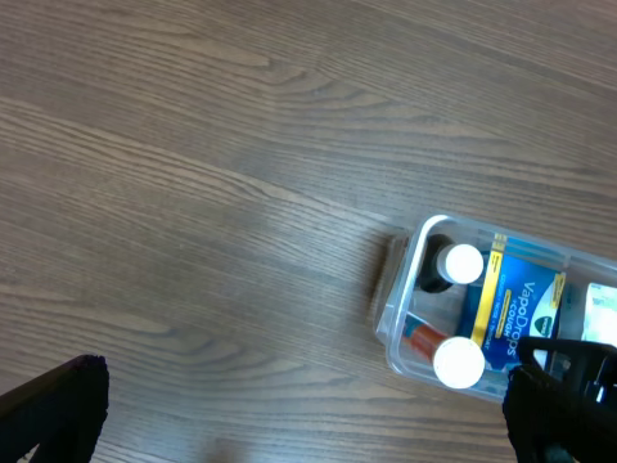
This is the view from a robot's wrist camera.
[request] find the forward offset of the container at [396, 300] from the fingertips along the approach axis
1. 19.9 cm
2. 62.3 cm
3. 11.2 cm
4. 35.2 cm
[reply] 1
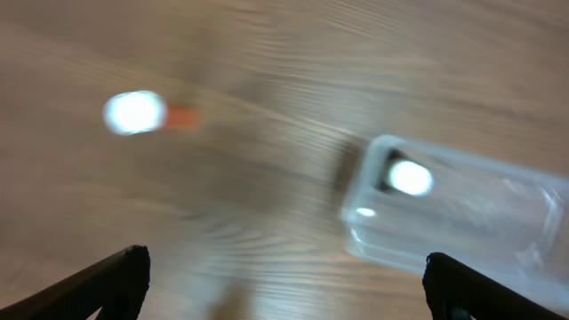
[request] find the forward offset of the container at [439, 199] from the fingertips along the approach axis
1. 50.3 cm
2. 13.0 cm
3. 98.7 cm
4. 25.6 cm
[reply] 4
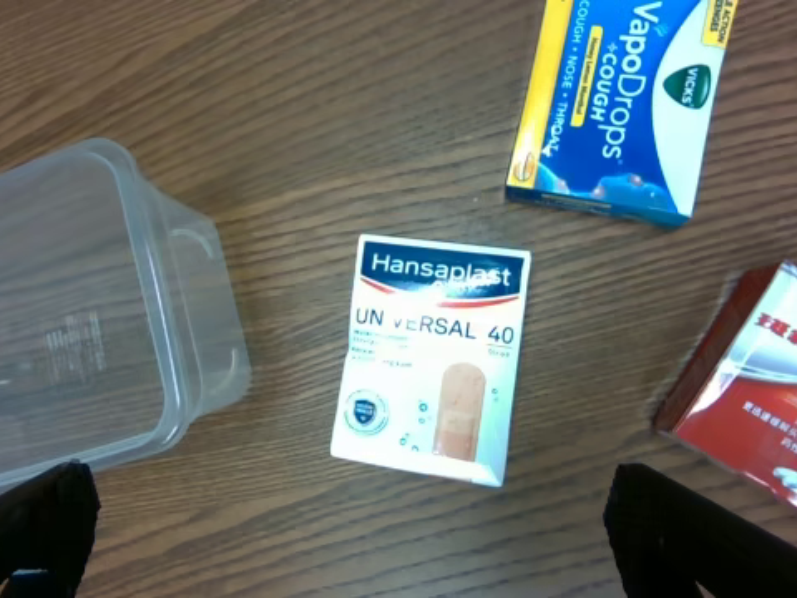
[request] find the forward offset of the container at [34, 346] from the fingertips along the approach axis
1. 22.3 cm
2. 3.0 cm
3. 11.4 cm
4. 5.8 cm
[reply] 1
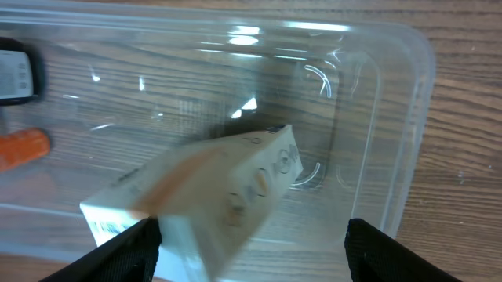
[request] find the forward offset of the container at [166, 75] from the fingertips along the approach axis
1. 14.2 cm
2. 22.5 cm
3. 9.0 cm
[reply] 1
